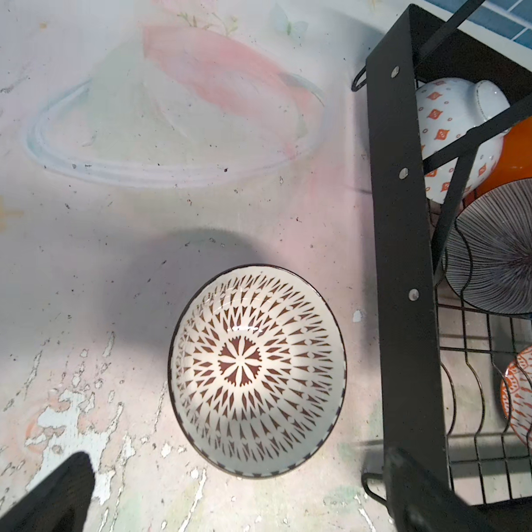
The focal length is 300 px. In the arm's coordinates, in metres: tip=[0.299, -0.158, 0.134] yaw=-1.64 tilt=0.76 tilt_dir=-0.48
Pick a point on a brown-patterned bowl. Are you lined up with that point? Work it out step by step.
Brown-patterned bowl: pixel (256, 369)
Where the gripper would land, going straight down: (185, 422)
Error right in the picture ≈ 0.061 m
Error up in the picture ≈ 0.024 m
Picture right, in the arm's axes = (cos(yaw), sin(yaw)) = (cos(-1.64), sin(-1.64)) = (-0.069, -0.998)
Picture up, in the arm's axes = (-sin(yaw), cos(yaw)) = (0.998, -0.069)
Move = error right × picture right + error up × picture up = 0.061 × (-0.069, -0.998) + 0.024 × (0.998, -0.069) = (0.020, -0.063) m
Target = tip + move = (0.299, -0.158) + (0.020, -0.063) = (0.319, -0.221) m
Length of the move = √(0.020² + (-0.063)²) = 0.066 m
Lined up (within 0.02 m)? 0.066 ≥ 0.02, so no
